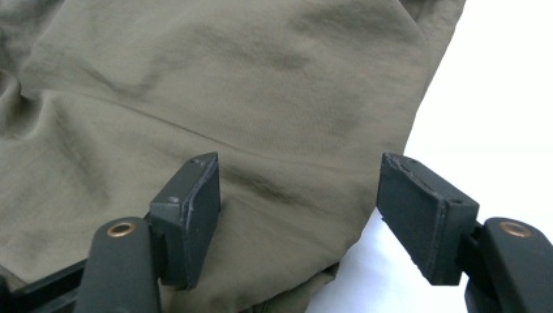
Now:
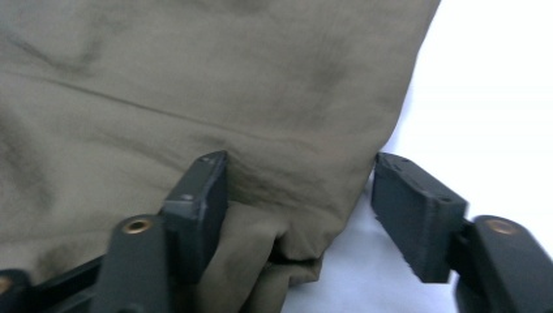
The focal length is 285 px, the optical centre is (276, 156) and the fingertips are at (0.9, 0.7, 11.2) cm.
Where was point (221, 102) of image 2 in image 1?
[257, 135]
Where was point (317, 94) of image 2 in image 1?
[335, 137]
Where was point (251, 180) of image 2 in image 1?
[278, 196]
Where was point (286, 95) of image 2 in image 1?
[310, 136]
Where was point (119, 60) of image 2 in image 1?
[172, 92]
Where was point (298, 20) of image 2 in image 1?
[325, 79]
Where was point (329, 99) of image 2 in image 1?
[344, 142]
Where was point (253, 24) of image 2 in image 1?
[289, 77]
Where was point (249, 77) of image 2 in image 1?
[282, 118]
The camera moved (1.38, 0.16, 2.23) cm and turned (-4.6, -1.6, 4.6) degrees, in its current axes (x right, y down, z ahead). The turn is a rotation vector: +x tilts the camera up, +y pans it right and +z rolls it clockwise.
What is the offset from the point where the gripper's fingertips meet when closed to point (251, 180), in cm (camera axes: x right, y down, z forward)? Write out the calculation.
Same point in image 1: (278, 196)
Lens distortion: small
Without the rotation = (278, 196) rotated by (4.6, 1.6, -4.6) degrees = (288, 172)
Parallax in x = 288 - 251 = 37 px
Pixels from centre = 288 - 276 = 12 px
Depth = (focal length * move right - pixels from centre * move ahead) / parallax = (285 * 1.38 - 12 * 2.23) / 37 = (393.3 - 26.76) / 37 = 366.54 / 37 = 9.9 cm
Right of the camera = (x - centre x) * depth / focal length = (251 - 276) * 9.9 / 285 = -0.9 cm
Down from the camera = (y - centre y) * depth / focal length = (180 - 156) * 9.9 / 285 = 0.8 cm
Offset = (right, down, depth) - fingertips = (-0.9, 0.8, 9.9) - (0.9, 0.7, 11.2) = (-1.8, 0.1, -1.3) cm
Between the fingers? yes
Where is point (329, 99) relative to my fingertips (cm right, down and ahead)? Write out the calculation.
Same point in image 1: (344, 142)
Lens distortion: small
Without the rotation = (344, 142) rotated by (4.6, 1.6, -4.6) degrees = (351, 113)
Parallax in x = 351 - 329 = 22 px
Pixels from centre = 351 - 276 = 75 px
Depth = (focal length * move right - pixels from centre * move ahead) / parallax = (285 * 1.38 - 75 * 2.23) / 22 = (393.3 - 167.25) / 22 = 226.05 / 22 = 10.3 cm
Right of the camera = (x - centre x) * depth / focal length = (329 - 276) * 10.3 / 285 = 1.9 cm
Down from the camera = (y - centre y) * depth / focal length = (99 - 156) * 10.3 / 285 = -2.1 cm
Offset = (right, down, depth) - fingertips = (1.9, -2.1, 10.3) - (0.9, 0.7, 11.2) = (1.0, -2.8, -0.9) cm
Between the fingers? no
